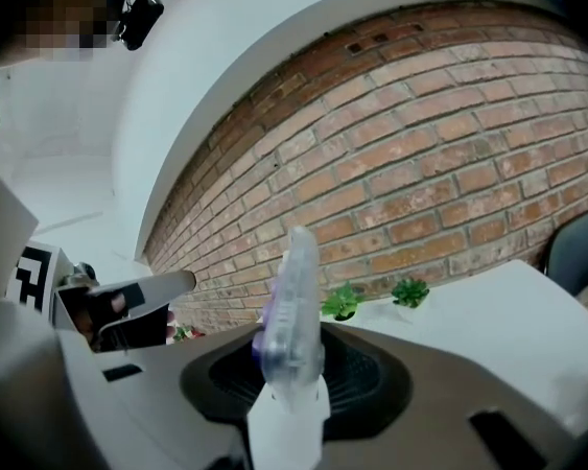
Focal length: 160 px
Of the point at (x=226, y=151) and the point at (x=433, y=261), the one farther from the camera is the point at (x=226, y=151).
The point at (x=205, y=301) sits 32.2in from the camera.
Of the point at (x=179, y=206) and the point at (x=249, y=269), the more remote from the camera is the point at (x=179, y=206).
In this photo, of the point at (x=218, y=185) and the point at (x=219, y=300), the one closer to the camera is the point at (x=218, y=185).
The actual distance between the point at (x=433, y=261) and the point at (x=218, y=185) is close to 26.8in.
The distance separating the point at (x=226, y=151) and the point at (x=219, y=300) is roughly 26.5in.
